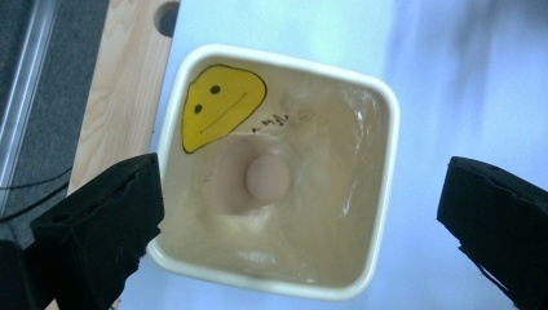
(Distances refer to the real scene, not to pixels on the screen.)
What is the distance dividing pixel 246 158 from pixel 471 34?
1.079ft

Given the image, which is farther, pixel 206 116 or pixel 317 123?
pixel 317 123

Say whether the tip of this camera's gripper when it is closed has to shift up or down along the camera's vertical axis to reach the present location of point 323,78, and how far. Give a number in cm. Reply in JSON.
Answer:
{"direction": "up", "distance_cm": 5.6}

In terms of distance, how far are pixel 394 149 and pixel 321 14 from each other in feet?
0.78

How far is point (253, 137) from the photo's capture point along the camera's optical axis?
0.28 meters

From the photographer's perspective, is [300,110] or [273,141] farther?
[273,141]

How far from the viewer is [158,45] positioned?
0.36 metres

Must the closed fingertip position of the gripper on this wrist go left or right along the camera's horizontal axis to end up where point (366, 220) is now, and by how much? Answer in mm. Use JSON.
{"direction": "right", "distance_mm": 55}

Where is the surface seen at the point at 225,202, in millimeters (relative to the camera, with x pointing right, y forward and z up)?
(-54, 311, -52)

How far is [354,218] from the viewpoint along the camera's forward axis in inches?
8.15

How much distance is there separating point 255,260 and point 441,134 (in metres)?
0.28

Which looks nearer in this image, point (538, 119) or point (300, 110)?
point (300, 110)

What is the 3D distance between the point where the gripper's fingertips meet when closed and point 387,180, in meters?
0.10

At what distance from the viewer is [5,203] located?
929 millimetres

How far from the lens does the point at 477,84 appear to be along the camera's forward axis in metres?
0.35

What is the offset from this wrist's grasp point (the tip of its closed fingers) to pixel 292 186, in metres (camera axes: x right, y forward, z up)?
(0.011, 0.205, -0.033)

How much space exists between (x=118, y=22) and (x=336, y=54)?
0.29 metres

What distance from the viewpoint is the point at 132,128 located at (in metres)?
0.35

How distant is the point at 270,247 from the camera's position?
25.0cm

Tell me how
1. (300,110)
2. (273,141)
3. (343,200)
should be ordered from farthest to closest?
(273,141) → (300,110) → (343,200)

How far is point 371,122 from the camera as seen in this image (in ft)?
0.66

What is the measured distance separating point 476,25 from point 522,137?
154mm

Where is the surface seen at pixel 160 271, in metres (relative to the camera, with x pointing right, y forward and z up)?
(-0.131, 0.322, -0.135)

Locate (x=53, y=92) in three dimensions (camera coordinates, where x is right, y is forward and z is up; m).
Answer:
(-0.763, 0.963, 0.218)

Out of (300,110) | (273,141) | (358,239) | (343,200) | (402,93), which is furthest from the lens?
(402,93)

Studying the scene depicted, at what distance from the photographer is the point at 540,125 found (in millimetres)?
349

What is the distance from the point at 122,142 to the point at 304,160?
23.0 cm
